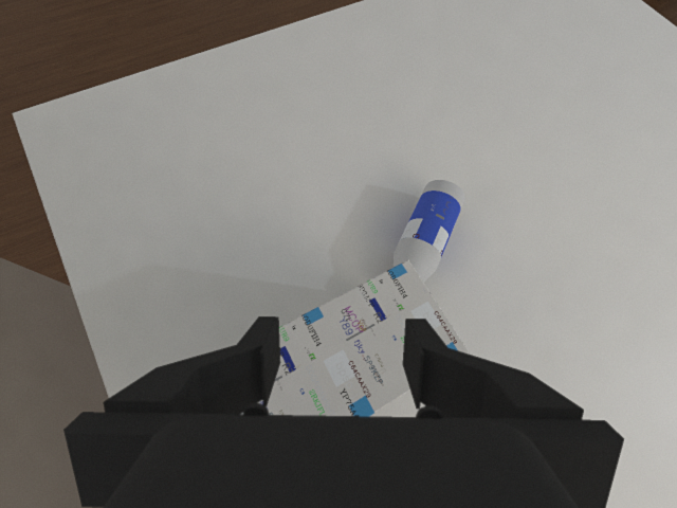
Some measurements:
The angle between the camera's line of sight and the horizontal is 68 deg.
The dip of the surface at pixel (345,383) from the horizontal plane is 0 deg.
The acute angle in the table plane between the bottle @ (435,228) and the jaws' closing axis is 64 deg.
